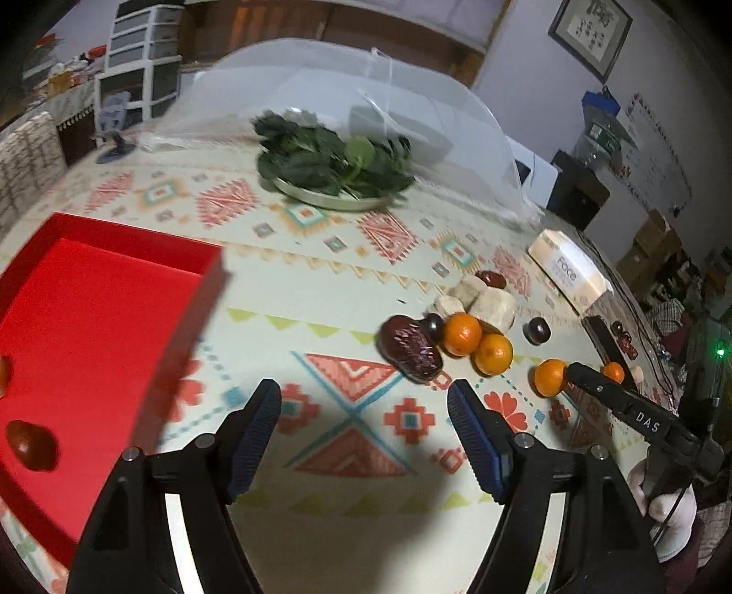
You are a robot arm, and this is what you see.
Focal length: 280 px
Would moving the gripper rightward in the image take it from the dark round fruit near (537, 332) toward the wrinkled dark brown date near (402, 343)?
no
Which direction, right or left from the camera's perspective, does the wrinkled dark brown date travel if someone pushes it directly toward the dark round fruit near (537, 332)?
right
